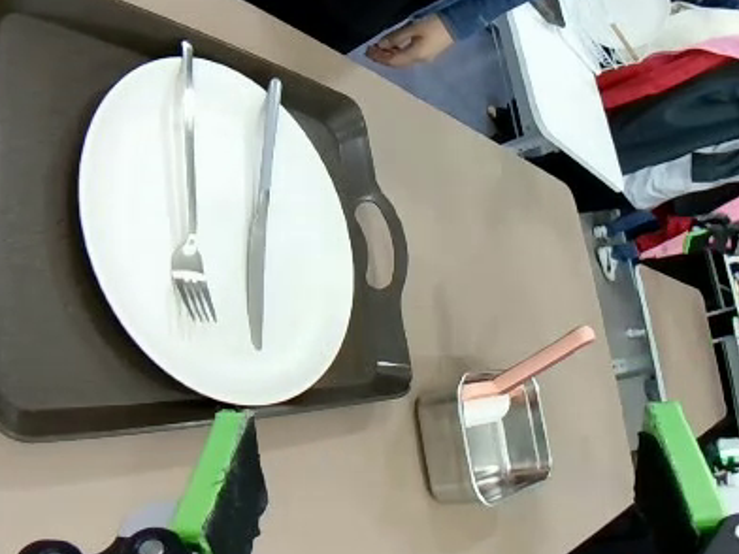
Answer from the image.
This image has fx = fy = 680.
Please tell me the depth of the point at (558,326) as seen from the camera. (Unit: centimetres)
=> 99.5
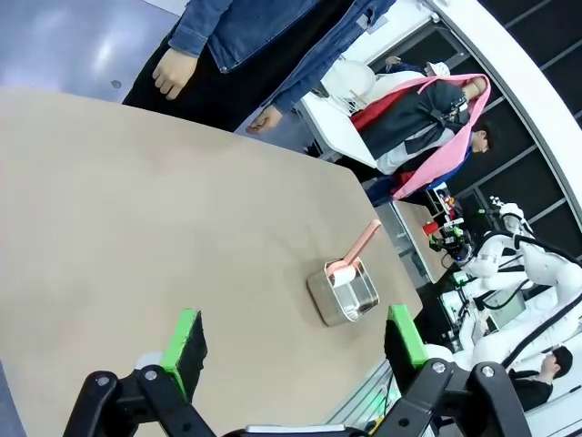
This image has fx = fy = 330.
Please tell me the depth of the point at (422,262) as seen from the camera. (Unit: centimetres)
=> 193.3
